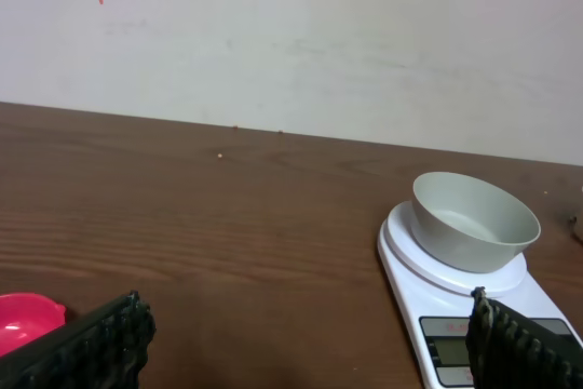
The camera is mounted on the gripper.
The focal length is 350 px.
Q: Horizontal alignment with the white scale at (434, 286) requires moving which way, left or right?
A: right
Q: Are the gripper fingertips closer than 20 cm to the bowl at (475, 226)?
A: no
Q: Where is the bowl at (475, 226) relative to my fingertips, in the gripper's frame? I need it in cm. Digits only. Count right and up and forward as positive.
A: [17.5, -12.5, 25.5]
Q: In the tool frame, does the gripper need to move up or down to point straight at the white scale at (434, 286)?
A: down
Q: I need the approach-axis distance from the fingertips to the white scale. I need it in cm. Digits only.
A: 17.5
